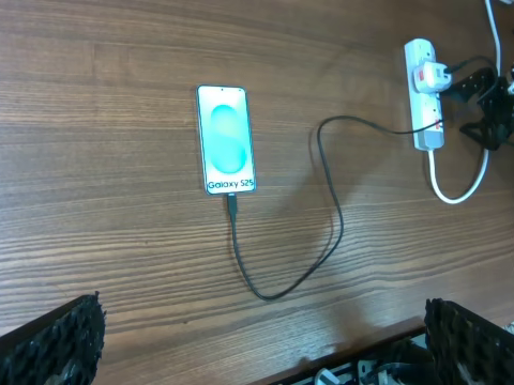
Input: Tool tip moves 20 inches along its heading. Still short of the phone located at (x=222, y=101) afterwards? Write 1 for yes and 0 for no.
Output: 0
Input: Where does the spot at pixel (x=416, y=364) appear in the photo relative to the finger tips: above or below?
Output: In the photo, the spot at pixel (x=416, y=364) is below the finger tips.
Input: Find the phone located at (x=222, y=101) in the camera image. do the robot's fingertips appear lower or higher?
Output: In the camera image, the robot's fingertips appear lower than the phone located at (x=222, y=101).
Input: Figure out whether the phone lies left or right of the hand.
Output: Should be left.
